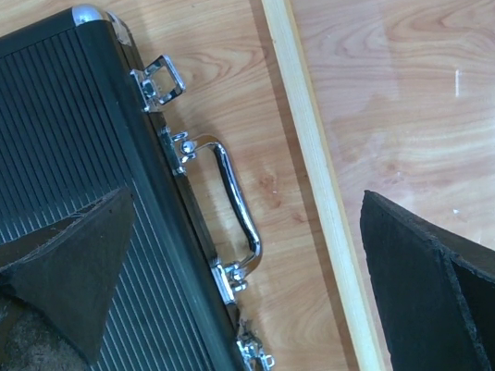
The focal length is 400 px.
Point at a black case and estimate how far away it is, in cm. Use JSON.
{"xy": [6, 135], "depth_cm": 23.4}
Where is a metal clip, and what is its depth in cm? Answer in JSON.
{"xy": [153, 98], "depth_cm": 25.0}
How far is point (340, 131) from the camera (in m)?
0.294
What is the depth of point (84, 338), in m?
0.105
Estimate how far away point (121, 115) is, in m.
0.231
